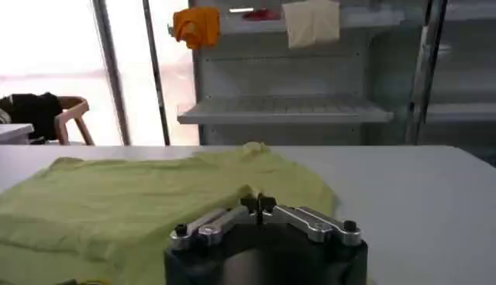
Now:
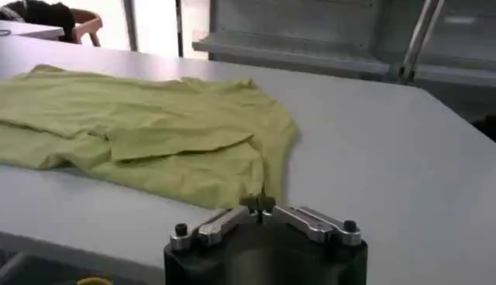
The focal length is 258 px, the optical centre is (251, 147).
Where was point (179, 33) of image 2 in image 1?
[161, 108]
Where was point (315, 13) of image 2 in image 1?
[302, 69]
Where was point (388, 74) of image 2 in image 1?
[394, 122]
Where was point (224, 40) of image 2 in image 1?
[212, 109]
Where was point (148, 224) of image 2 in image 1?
out of view
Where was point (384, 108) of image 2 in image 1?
[428, 194]
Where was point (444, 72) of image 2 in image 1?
[455, 111]
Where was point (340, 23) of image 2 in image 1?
[330, 75]
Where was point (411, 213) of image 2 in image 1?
out of view
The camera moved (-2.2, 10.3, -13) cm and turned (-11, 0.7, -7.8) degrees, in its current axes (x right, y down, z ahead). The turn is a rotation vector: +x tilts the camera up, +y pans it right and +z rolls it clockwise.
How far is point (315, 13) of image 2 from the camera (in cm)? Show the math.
In image 1: (302, 69)
Lens distortion: small
Without the rotation = (302, 69) rotated by (11, -0.7, 7.8) degrees = (317, 20)
Shift in y = 20 - 13 = 7 px, too small to triangulate
Depth by eye ≈ 137.3 cm
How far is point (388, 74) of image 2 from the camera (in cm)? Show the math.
In image 1: (394, 122)
Lens distortion: small
Without the rotation = (394, 122) rotated by (11, -0.7, 7.8) degrees = (400, 91)
Shift in y = 91 - 74 = 17 px
Pixels from centre = 91 - 147 = -56 px
Depth = (focal length × move down - pixels from centre × move ahead) / shift = (258 × 10.3 - (-56) × (-13)) / 17 = (2657.4 - 728) / 17 = 1929.4 / 17 = 113.5 cm
